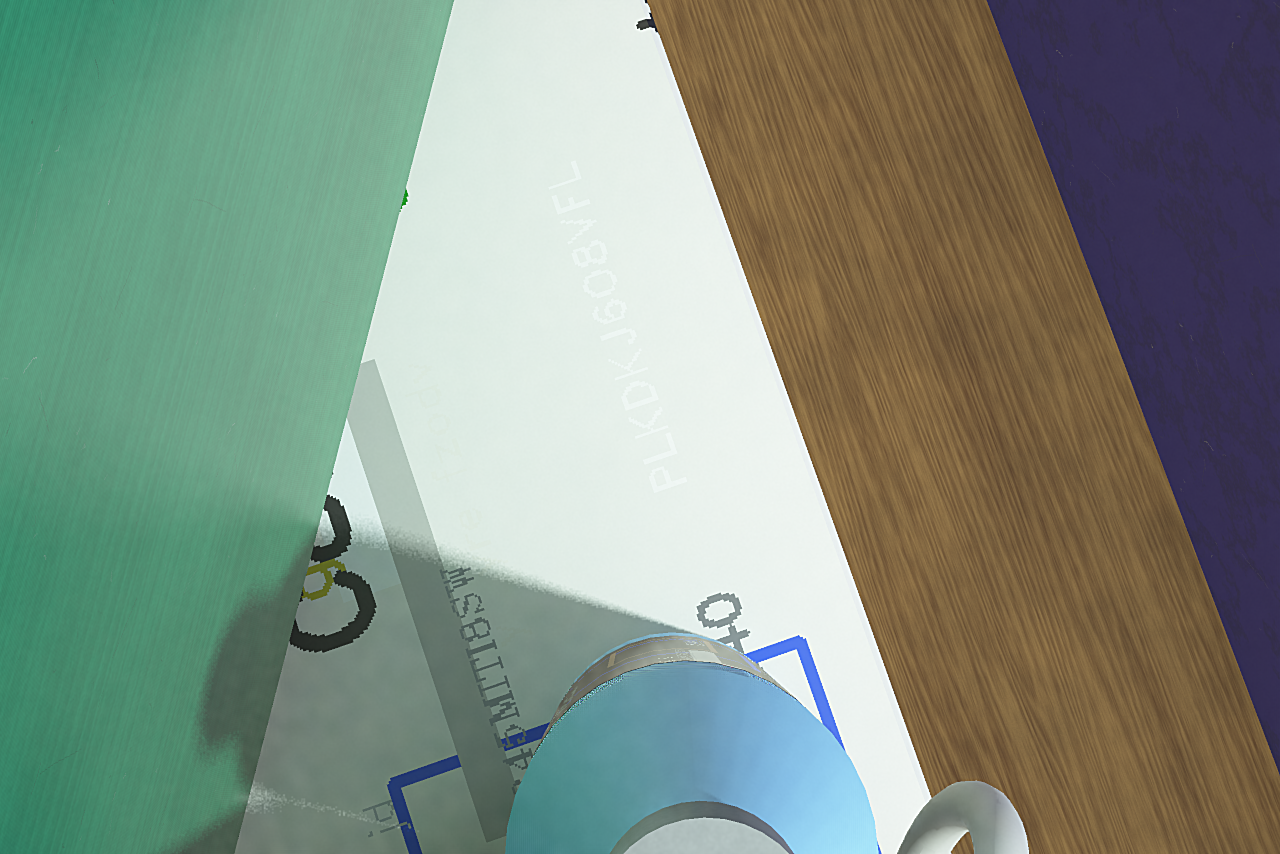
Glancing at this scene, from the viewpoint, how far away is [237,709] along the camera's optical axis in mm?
315

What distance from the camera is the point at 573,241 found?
35.8cm

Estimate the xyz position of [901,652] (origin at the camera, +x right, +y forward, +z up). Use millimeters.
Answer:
(184, 1014, -159)

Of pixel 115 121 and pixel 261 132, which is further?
pixel 261 132

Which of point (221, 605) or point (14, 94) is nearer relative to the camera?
point (14, 94)

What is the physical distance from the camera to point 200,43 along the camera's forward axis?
204mm

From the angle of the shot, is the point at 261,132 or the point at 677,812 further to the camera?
the point at 261,132

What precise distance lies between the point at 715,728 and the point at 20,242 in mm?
121

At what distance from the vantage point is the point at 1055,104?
0.996 meters

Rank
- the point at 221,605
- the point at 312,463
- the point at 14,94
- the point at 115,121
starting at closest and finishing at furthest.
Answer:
1. the point at 14,94
2. the point at 115,121
3. the point at 221,605
4. the point at 312,463

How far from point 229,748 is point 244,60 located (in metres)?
0.160

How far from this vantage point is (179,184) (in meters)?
0.209

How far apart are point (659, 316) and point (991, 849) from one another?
0.153 metres

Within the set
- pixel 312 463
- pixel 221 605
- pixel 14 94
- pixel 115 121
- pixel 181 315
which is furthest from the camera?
pixel 312 463

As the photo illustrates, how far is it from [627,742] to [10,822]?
8.9 centimetres

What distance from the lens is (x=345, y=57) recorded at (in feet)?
0.914

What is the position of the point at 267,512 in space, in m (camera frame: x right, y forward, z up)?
(-0.078, 0.301, -0.018)

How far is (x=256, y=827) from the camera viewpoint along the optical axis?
34.5cm

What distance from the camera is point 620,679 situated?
9.58 inches

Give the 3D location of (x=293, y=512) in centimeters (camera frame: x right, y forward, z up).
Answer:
(-7.8, 32.3, -1.9)

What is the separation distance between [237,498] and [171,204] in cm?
8.3

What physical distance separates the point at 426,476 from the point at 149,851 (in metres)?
0.112

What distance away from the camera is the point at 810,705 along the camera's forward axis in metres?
0.348
